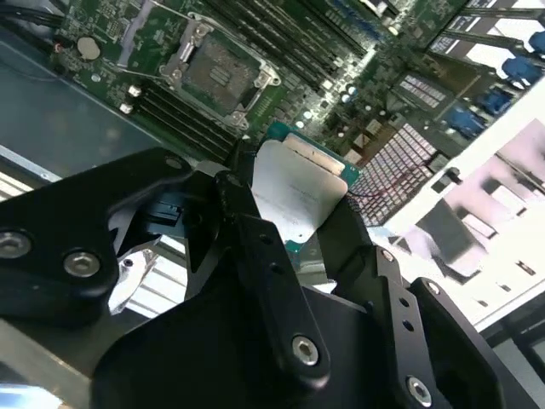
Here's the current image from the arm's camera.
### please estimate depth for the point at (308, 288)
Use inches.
That's 3.6 in.

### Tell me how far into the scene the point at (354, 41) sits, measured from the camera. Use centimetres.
30.8 cm.

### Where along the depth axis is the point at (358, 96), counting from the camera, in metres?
Roughly 0.339 m from the viewpoint.

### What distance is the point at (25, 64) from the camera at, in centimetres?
Approximately 31.2 cm.

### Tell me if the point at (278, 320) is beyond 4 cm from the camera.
Yes.

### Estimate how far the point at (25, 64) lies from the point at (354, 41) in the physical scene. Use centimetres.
About 30.7 cm, straight-line.

